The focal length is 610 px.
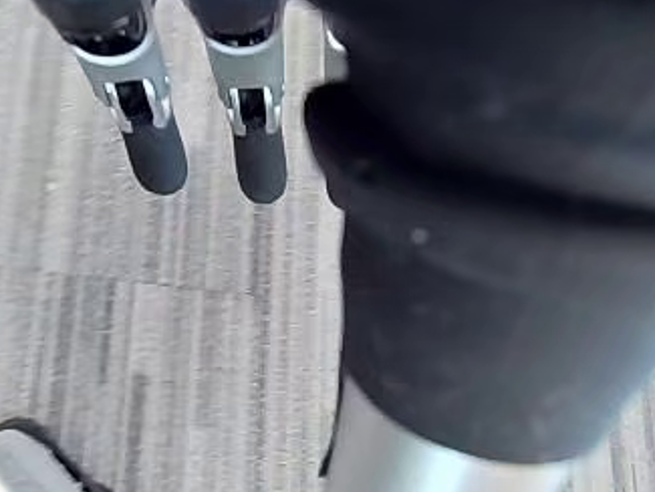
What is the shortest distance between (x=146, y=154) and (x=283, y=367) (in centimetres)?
45.8

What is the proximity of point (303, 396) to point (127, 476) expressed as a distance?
0.616ft

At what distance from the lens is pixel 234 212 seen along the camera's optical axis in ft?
2.131

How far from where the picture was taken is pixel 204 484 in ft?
1.860

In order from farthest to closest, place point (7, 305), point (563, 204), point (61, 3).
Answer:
1. point (7, 305)
2. point (61, 3)
3. point (563, 204)

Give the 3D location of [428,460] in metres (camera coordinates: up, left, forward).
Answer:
(-0.022, -0.010, 0.060)

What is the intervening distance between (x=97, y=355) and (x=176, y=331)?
7.5 centimetres

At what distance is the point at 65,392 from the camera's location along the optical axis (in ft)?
1.761

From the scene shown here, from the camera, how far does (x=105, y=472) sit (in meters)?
0.534

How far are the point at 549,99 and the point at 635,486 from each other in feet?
3.112

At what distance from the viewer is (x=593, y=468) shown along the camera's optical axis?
31.25 inches

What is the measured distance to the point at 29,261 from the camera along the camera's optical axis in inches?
21.74

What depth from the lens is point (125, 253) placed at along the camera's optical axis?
1.936 feet

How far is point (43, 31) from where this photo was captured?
610mm

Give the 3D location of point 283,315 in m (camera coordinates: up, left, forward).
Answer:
(-0.074, 0.047, 0.644)

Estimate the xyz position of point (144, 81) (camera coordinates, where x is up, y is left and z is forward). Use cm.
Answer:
(4.0, 4.5, 15.6)

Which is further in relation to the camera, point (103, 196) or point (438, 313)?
point (103, 196)

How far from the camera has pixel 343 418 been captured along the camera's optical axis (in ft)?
0.226

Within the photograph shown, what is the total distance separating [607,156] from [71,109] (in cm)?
63.0

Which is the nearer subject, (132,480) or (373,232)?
(373,232)

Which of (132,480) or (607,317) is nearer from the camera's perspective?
(607,317)

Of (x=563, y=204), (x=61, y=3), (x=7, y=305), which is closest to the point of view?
(x=563, y=204)

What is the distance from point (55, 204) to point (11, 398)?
178mm
